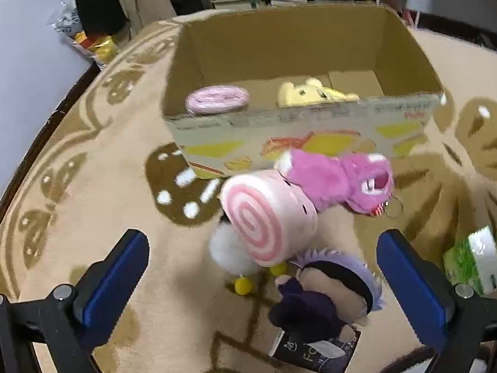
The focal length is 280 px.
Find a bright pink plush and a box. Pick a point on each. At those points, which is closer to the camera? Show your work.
Bright pink plush: pixel (358, 181), depth ≈ 23.1 cm
Box: pixel (358, 48), depth ≈ 33.0 cm
Depths: 23.1 < 33.0
Closer to the camera: bright pink plush
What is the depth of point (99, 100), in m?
0.427
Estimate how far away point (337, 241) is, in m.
0.254
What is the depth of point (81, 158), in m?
0.354
